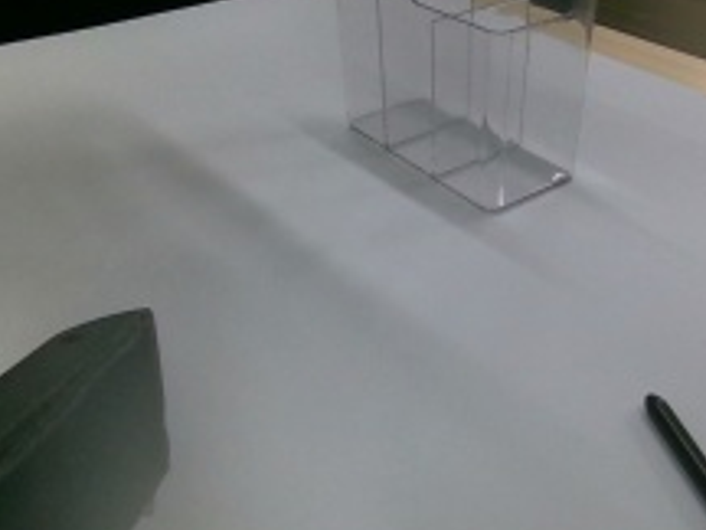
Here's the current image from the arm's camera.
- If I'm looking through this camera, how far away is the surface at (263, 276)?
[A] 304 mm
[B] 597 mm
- A
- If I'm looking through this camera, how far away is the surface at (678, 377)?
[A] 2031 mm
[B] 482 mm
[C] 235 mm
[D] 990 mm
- C
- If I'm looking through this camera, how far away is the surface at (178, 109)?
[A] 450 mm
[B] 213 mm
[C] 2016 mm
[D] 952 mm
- A
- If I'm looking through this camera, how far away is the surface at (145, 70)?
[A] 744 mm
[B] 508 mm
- B
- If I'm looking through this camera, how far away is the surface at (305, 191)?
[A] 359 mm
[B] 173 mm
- A
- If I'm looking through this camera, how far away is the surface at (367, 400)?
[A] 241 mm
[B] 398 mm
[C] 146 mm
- A
